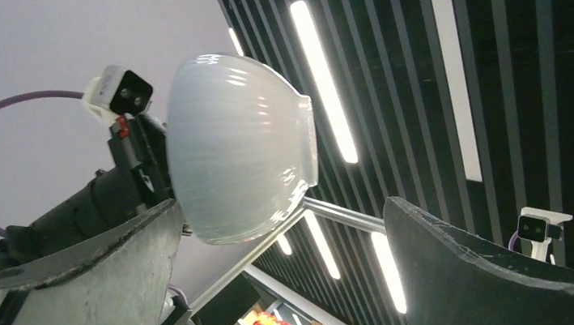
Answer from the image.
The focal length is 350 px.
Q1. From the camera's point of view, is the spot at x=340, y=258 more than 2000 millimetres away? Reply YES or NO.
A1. YES

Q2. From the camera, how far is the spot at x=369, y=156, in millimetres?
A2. Maybe 2638 millimetres.

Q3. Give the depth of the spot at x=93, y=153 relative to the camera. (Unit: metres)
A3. 0.715 metres or so.

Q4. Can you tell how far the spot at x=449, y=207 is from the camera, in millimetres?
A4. Approximately 2329 millimetres.

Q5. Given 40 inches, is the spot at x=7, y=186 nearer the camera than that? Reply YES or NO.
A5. YES

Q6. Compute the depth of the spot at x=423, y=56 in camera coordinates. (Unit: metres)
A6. 1.900 metres from the camera.

